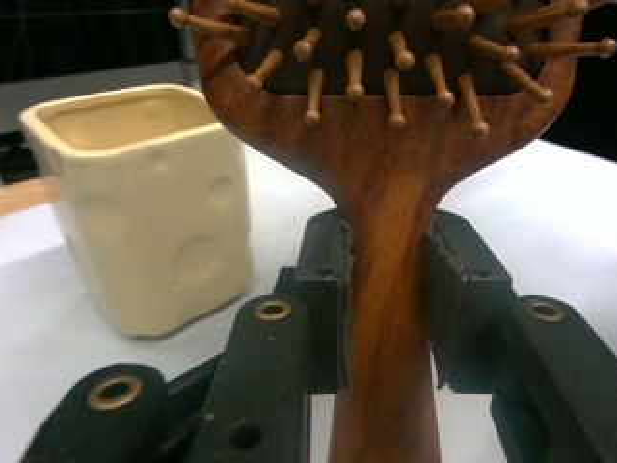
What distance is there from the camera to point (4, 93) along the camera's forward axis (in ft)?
4.70

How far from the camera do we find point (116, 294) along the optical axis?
212 millimetres

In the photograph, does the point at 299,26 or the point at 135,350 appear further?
the point at 135,350

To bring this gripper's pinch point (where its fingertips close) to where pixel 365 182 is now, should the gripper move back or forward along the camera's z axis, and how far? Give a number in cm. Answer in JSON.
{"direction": "back", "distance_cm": 2.7}

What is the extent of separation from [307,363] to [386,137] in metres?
0.05

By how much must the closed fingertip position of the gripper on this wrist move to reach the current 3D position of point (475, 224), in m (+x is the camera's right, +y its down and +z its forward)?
(0.116, -0.008, 0.220)

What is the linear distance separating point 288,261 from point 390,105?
0.730ft

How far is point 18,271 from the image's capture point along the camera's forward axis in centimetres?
28.6

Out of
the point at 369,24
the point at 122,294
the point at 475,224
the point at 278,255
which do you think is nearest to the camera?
the point at 369,24

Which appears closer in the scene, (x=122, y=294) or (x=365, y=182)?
(x=365, y=182)

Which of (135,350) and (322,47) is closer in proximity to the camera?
(322,47)

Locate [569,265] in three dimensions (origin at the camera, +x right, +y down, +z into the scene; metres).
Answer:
(0.190, 0.025, 0.288)

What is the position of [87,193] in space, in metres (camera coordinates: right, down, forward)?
(-0.089, -0.015, 0.178)

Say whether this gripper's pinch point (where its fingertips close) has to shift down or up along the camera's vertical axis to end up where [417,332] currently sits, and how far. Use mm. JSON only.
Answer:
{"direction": "down", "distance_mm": 19}

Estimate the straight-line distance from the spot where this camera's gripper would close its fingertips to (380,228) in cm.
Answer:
2.6

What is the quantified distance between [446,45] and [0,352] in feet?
0.85

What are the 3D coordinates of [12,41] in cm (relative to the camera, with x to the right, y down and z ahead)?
(-94.6, -61.1, 142.8)

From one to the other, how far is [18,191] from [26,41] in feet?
4.51

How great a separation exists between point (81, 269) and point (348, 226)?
200mm

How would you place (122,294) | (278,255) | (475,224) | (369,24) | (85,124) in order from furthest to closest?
(475,224) → (278,255) → (85,124) → (122,294) → (369,24)

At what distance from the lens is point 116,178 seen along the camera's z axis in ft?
0.58

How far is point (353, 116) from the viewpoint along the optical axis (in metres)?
0.08

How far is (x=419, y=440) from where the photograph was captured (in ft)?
0.29

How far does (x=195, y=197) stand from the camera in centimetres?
20.2

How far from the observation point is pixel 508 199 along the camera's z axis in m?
0.37

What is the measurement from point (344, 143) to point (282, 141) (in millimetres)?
12

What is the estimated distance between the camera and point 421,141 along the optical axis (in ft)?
0.27
